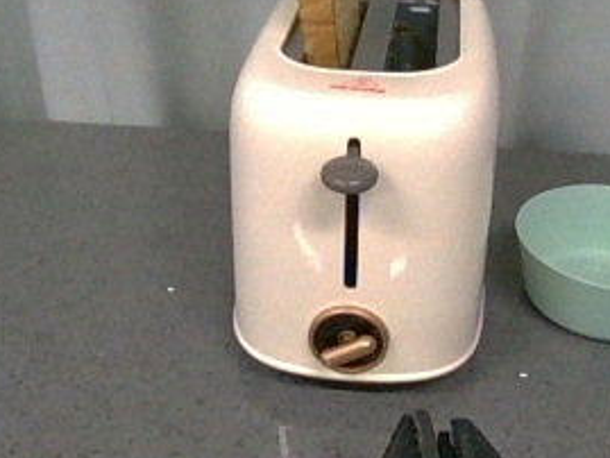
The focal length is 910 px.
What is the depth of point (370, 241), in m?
0.41
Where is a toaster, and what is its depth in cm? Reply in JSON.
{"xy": [361, 164], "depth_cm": 38.0}
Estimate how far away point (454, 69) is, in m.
0.42
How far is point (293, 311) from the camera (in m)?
0.44
